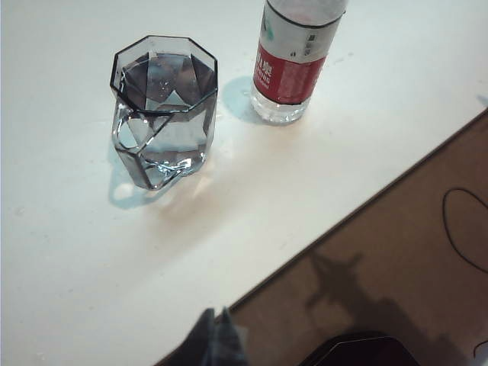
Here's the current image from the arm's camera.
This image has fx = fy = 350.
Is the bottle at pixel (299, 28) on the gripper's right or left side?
Right
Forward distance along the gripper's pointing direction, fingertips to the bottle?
Roughly 23.6cm
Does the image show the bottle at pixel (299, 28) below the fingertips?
No
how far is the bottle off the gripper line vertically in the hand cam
Up 5.4cm
